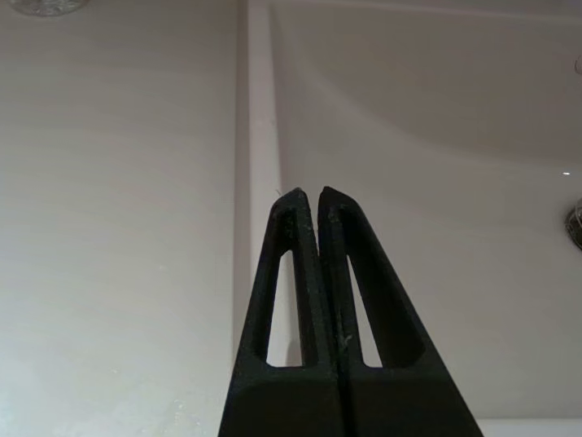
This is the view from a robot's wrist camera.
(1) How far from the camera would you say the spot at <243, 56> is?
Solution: The camera is 36 centimeters from the spot at <243, 56>.
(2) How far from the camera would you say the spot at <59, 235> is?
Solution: The camera is 29 centimeters from the spot at <59, 235>.
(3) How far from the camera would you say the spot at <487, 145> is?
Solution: The camera is 48 centimeters from the spot at <487, 145>.
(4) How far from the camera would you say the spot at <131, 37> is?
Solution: The camera is 44 centimeters from the spot at <131, 37>.
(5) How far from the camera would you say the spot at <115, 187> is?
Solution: The camera is 32 centimeters from the spot at <115, 187>.
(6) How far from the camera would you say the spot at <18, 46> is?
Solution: The camera is 41 centimeters from the spot at <18, 46>.
